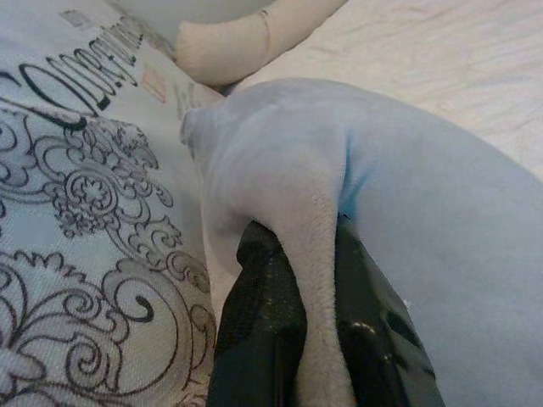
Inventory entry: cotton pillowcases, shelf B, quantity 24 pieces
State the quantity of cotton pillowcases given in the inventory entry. The entry lists 24 pieces.
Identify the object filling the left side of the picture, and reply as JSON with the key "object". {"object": "patterned cushion"}
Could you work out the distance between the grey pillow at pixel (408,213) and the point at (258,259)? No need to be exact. ~6 cm
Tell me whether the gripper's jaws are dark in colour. Yes, the gripper's jaws are black.
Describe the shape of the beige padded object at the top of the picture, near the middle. It is a long, rounded, tube-like shape.
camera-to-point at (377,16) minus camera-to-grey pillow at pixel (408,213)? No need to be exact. ~66 cm
